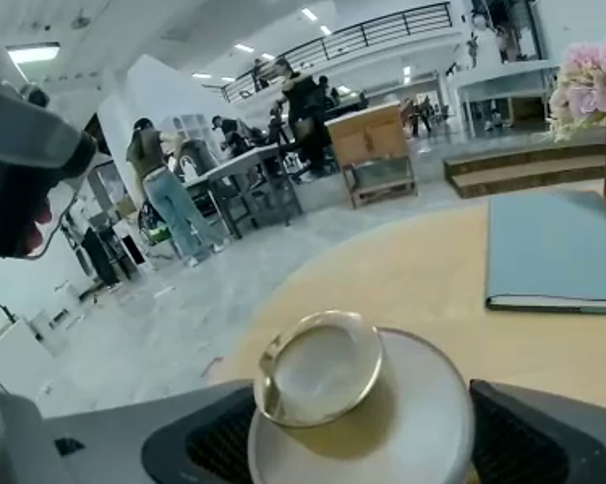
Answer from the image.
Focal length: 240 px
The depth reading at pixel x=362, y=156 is 1.92 metres.
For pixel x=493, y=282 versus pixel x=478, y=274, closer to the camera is pixel x=493, y=282.
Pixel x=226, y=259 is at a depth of 2.30 metres.
